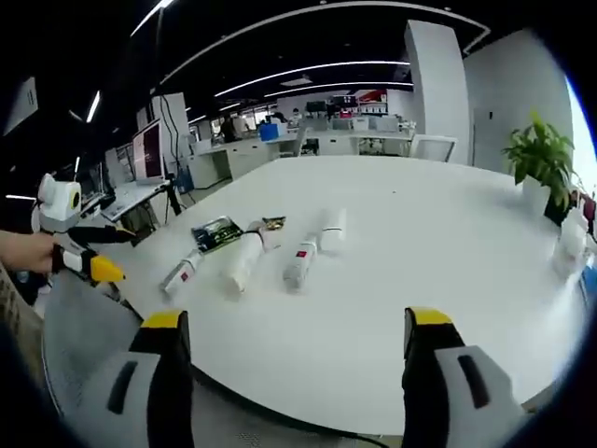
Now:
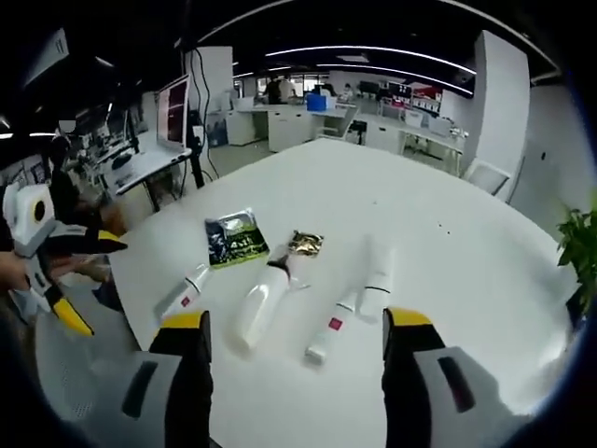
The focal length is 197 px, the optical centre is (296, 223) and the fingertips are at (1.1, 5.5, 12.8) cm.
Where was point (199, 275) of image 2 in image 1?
[192, 256]
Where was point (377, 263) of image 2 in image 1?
[331, 221]
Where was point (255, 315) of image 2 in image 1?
[240, 263]
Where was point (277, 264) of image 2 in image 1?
[253, 231]
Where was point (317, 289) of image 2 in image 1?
[286, 246]
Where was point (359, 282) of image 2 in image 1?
[317, 230]
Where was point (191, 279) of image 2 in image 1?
[187, 259]
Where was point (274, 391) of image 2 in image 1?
[264, 315]
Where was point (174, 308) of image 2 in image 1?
[175, 281]
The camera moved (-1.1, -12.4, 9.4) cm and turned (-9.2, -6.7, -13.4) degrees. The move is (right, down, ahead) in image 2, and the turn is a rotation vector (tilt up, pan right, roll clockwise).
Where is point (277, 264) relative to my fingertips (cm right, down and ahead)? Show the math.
Match in image 1: (253, 231)
Lens distortion: small
With the camera's turn undone = (253, 231) rotated by (9.2, 6.7, 13.4) degrees = (279, 192)
Parallax in y = 192 - 264 = -72 px
Pixels from centre = 192 - 223 = -31 px
Depth = (focal length × move down - pixels from centre × move ahead) / parallax = (197 × (-12.4) - (-31) × 9.4) / (-72) = (-2442.8 - (-291.4)) / (-72) = -2151.4 / (-72) = 29.9 cm
Right of the camera = (x - centre x) × depth / focal length = (277 - 296) × 29.9 / 197 = -2.9 cm
Down from the camera = (y - centre y) × depth / focal length = (264 - 223) × 29.9 / 197 = 6.2 cm
Offset = (right, down, depth) - fingertips = (-2.9, 6.2, 29.9) - (1.1, 5.5, 12.8) = (-4.0, 0.7, 17.1) cm
If I closed now, would that point be between the fingertips? no
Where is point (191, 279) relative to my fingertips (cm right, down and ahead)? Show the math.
Match in image 1: (187, 259)
Lens distortion: too large to triangulate
Depth by eye ≈ 27.7 cm
Right of the camera ≈ -17.0 cm
Down from the camera ≈ 9.0 cm
Offset = (right, down, depth) - fingertips = (-17.0, 9.0, 27.7) - (1.1, 5.5, 12.8) = (-18.1, 3.5, 14.9) cm
If I closed now, would that point be between the fingertips? no
